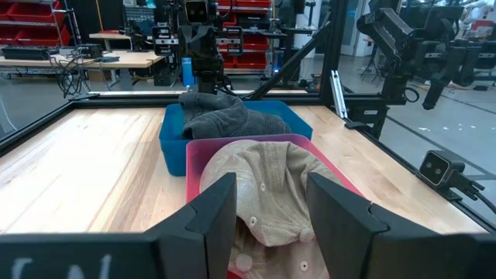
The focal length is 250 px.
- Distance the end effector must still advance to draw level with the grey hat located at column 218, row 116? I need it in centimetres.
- approx. 30.7 centimetres
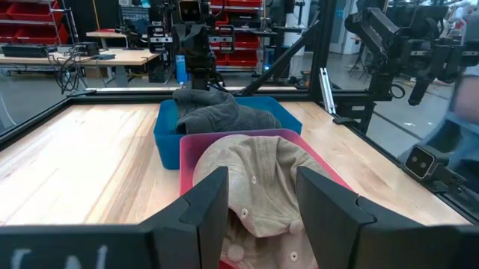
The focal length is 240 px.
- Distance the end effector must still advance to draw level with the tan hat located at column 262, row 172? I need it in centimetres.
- approx. 14.4 centimetres
